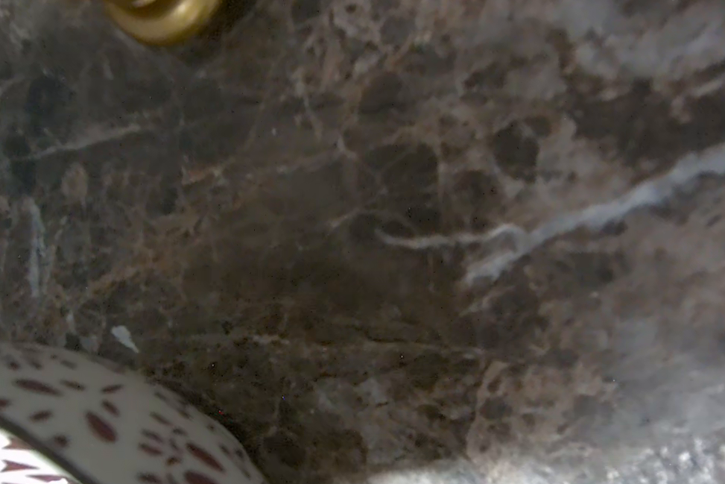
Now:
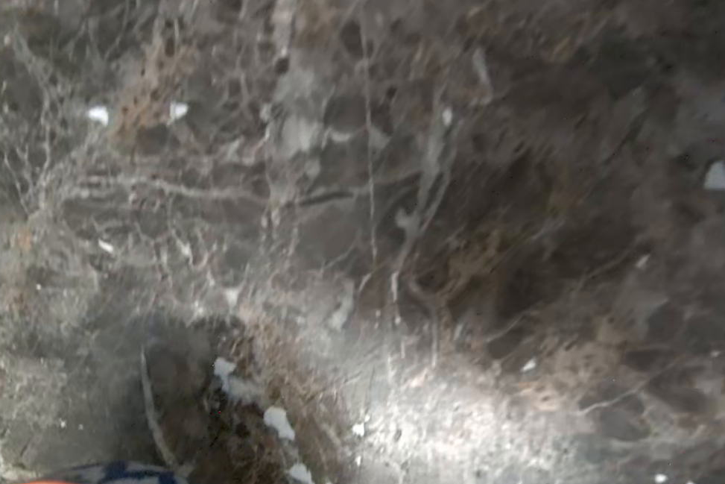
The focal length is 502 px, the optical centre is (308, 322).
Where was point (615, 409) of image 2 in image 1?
out of view
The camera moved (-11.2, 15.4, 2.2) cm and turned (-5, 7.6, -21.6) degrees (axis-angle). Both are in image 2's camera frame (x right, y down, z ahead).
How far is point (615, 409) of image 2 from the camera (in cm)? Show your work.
Match in image 1: out of view, so can't triangulate
Estimated depth ≈ 14.2 cm
